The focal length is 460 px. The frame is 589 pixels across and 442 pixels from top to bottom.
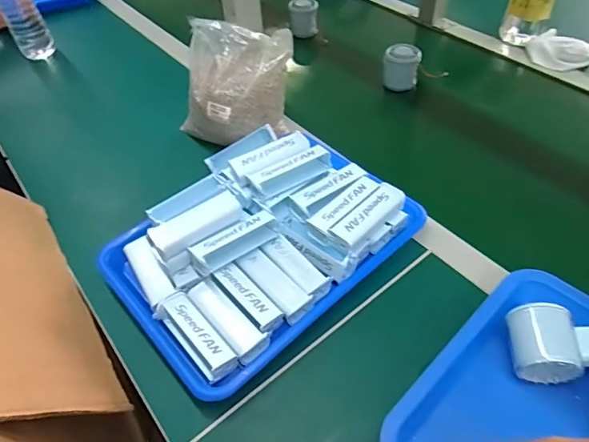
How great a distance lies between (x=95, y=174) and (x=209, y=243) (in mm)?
355

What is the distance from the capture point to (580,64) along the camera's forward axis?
784mm

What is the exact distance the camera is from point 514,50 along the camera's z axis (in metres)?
0.866

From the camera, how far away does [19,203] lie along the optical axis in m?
0.589

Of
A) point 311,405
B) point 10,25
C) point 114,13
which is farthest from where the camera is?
point 114,13

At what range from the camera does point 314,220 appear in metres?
0.521

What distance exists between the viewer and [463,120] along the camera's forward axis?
1.030 m

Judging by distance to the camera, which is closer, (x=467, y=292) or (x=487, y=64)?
(x=467, y=292)

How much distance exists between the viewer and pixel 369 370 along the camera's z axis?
464 millimetres

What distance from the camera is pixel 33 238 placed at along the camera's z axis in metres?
0.556

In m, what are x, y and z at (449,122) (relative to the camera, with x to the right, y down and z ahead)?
(0.360, -0.229, 1.057)

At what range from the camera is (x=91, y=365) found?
46.4 cm

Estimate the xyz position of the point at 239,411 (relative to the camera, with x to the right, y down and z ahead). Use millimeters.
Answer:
(-52, 183, 436)

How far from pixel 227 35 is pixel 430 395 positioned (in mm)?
517

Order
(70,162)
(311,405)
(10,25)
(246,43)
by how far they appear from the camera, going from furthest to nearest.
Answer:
(10,25) > (70,162) > (246,43) > (311,405)

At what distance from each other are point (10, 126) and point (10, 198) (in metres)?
0.263

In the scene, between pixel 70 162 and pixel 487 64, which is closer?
pixel 70 162

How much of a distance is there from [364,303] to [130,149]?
511 millimetres

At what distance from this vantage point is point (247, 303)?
482mm

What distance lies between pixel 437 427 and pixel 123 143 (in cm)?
65.7

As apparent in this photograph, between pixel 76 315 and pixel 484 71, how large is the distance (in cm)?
87.5

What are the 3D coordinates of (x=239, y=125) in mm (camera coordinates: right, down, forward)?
(-76, -133, 633)

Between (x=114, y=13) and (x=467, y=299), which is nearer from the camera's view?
(x=467, y=299)
